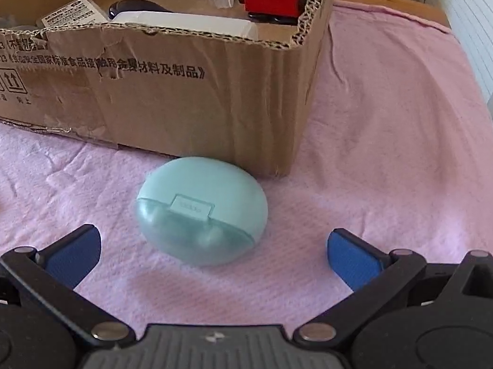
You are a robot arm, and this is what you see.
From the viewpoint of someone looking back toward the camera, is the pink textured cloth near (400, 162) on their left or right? left
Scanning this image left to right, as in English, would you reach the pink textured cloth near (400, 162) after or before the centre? after
